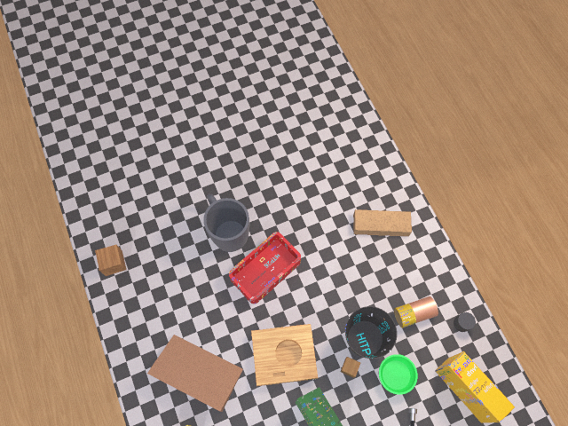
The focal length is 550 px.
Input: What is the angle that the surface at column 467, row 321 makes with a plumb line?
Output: 90°.
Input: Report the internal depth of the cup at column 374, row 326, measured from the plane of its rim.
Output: 6.1 cm.
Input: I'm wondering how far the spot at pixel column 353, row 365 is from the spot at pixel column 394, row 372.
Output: 6.8 cm.
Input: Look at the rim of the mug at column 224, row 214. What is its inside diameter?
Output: 6.4 cm.
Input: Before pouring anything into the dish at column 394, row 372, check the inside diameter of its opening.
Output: 5.4 cm.
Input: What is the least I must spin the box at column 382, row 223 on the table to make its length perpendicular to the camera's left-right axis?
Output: 88°.
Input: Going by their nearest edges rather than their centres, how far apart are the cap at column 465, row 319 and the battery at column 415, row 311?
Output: 3.0 cm.
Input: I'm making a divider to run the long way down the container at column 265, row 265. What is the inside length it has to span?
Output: 10.0 cm.
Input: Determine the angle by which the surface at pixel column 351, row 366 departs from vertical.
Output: 90°.
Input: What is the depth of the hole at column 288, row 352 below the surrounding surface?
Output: 1.8 cm.
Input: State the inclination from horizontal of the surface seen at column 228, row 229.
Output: 0°.
